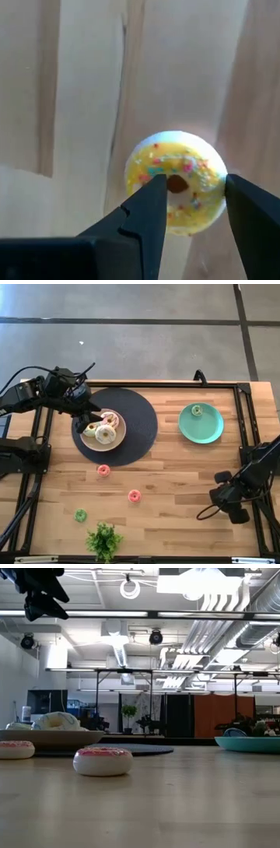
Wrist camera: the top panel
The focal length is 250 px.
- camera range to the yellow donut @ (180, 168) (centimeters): 10.3
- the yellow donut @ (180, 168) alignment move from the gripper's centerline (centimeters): 0.9 left, 0.9 up
